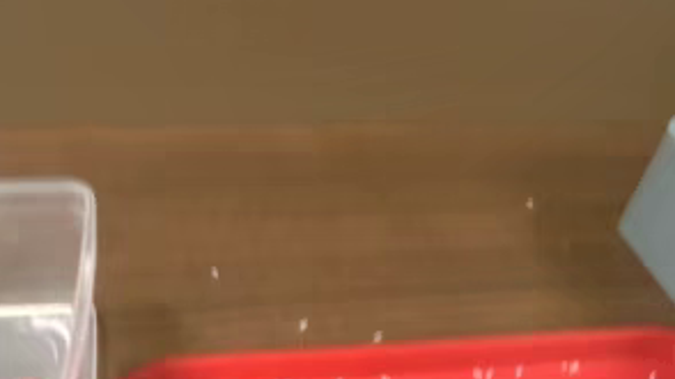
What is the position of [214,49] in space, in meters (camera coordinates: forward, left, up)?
(0.653, 0.109, 0.124)

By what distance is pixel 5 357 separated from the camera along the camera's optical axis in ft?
1.506

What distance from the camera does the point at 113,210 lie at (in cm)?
58.8

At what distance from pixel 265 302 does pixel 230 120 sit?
234 mm

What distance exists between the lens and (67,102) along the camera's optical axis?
25.93 inches

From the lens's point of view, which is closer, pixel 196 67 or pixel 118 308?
pixel 118 308

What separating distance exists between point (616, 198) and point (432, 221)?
177 millimetres

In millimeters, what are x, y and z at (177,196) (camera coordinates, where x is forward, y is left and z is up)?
(609, 131, -5)

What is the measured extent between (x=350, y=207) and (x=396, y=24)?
0.586 feet

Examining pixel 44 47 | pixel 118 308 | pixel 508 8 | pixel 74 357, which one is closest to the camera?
pixel 74 357

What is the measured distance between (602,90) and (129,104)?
467mm

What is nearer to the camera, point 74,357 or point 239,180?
point 74,357

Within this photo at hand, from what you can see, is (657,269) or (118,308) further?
(657,269)

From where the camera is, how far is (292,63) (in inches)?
26.59

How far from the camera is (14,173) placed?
610 millimetres

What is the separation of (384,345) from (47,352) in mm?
217

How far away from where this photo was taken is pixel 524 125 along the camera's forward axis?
2.454 ft

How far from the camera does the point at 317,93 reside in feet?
2.300

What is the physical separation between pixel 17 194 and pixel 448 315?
0.296 meters

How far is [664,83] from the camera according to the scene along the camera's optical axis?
769mm

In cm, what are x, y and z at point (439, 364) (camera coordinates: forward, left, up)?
(48.4, -6.5, -11.2)

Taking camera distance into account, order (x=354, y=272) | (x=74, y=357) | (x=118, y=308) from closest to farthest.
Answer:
(x=74, y=357) < (x=118, y=308) < (x=354, y=272)

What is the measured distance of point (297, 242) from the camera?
1.899ft
